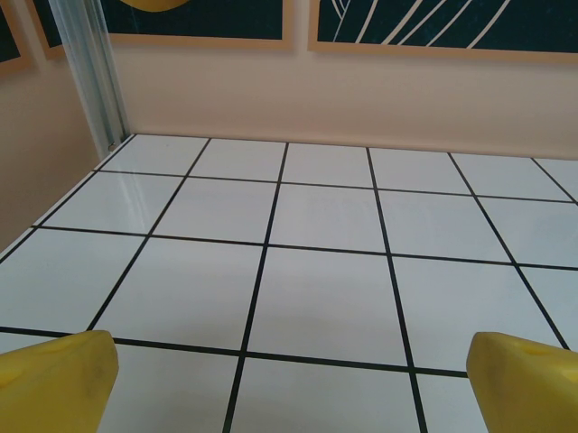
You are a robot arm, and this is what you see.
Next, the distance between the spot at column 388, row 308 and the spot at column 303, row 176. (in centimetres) 18.6 centimetres or so.
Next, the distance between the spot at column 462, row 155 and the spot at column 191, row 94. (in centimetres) 35.8 centimetres or so.
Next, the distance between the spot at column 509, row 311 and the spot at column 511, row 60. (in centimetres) 32.1 centimetres or so.
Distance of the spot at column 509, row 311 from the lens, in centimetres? Around 24.2 centimetres.
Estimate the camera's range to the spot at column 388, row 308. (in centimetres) Looks like 24.3 centimetres.
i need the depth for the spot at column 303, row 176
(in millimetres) Approximately 386 millimetres.
